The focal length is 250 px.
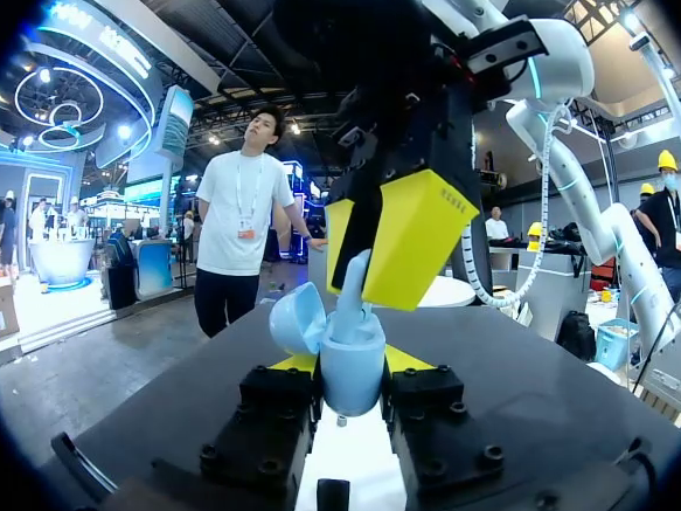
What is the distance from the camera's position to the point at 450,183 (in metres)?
0.059

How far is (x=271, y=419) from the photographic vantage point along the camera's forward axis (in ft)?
0.208

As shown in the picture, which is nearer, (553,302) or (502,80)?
(502,80)

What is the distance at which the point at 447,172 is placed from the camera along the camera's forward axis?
5.9 centimetres

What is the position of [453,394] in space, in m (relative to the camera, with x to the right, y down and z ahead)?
(0.039, 0.049, 0.069)

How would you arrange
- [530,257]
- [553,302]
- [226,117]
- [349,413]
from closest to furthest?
[349,413]
[553,302]
[530,257]
[226,117]

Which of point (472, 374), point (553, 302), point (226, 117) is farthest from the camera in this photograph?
point (226, 117)

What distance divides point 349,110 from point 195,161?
705.8cm

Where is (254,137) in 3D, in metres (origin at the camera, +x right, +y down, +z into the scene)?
(-0.375, -0.503, 0.923)

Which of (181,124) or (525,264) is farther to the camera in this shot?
(181,124)

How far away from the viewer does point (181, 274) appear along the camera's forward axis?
322.1 centimetres

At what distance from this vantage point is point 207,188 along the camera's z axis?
93.6cm

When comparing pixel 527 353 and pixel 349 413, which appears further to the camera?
pixel 527 353

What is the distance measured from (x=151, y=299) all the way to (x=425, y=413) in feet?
10.613

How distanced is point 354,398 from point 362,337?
0.027 meters

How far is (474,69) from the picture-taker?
6.9 cm

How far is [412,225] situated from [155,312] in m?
3.078

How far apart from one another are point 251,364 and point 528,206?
632.8cm

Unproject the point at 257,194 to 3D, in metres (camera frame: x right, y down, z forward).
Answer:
(-0.361, -0.262, 1.004)

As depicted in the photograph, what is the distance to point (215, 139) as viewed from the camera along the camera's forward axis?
17.470 ft

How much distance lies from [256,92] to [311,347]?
22.286 ft

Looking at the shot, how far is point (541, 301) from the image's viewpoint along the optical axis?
57.90 inches

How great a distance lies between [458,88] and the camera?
0.067 meters
